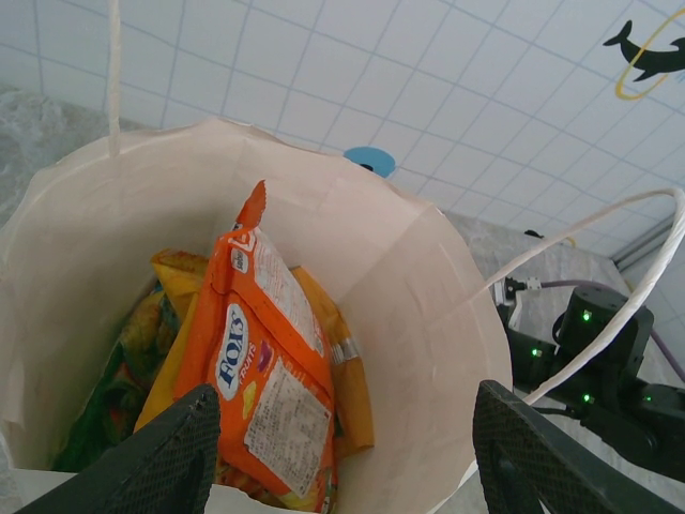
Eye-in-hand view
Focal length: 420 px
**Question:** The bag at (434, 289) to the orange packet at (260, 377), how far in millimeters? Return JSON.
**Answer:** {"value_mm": 109}

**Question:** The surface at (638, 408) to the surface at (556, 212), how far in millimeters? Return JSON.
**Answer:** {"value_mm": 508}

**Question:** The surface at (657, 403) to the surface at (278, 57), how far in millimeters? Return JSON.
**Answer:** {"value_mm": 543}

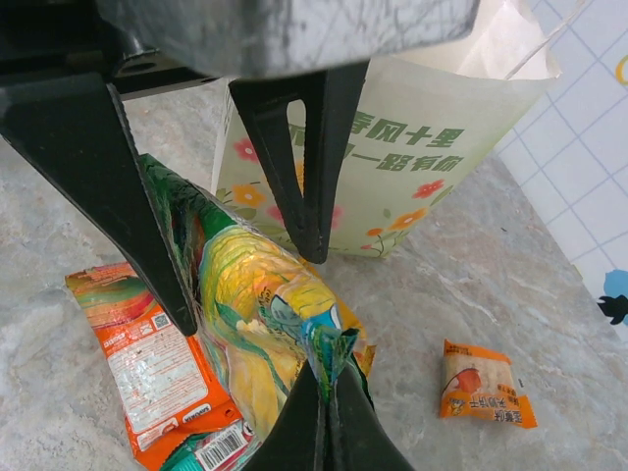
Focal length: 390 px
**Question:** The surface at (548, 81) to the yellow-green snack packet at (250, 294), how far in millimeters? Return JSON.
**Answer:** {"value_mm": 237}

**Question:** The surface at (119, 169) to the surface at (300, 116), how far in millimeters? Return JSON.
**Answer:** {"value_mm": 169}

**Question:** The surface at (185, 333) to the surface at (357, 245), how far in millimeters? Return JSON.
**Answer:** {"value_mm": 290}

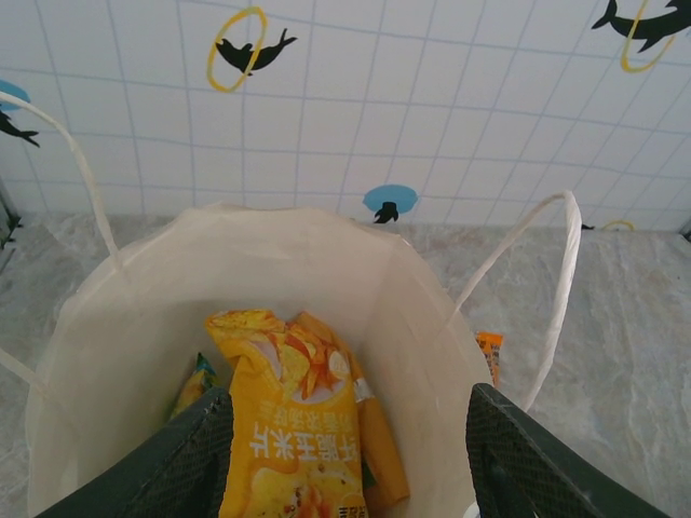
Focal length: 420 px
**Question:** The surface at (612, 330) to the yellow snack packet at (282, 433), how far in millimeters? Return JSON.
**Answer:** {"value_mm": 549}

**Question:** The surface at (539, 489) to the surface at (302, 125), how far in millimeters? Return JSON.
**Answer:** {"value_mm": 567}

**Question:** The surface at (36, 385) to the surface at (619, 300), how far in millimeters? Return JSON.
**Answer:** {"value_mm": 723}

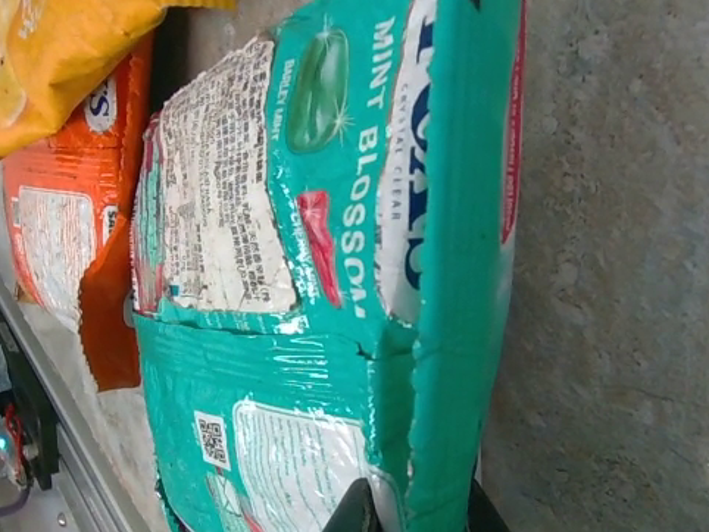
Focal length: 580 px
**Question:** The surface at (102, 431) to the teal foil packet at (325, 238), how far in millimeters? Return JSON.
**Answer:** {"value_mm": 272}

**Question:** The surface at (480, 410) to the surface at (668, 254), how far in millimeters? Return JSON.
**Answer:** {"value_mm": 34}

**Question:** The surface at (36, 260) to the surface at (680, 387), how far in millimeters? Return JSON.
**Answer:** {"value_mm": 225}

